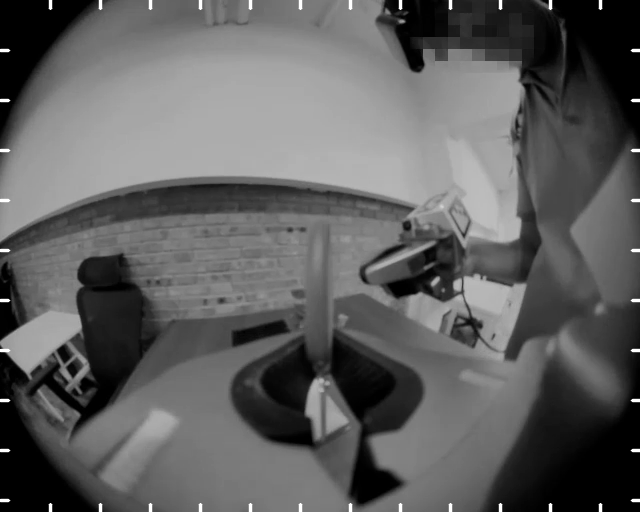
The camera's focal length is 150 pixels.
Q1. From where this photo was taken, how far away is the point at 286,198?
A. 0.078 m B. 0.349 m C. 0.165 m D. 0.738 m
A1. D. 0.738 m

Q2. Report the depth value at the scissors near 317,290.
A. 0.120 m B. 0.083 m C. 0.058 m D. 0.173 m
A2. B. 0.083 m

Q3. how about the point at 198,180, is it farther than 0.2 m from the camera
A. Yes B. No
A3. A. Yes

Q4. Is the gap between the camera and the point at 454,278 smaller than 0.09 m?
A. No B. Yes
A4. A. No

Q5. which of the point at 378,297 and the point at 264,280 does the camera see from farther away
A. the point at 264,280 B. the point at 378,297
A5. B. the point at 378,297

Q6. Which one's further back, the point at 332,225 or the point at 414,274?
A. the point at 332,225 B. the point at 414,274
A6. A. the point at 332,225

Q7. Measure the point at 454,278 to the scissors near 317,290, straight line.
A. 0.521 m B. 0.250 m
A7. B. 0.250 m

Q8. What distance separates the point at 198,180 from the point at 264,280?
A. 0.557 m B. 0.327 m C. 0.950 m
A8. A. 0.557 m

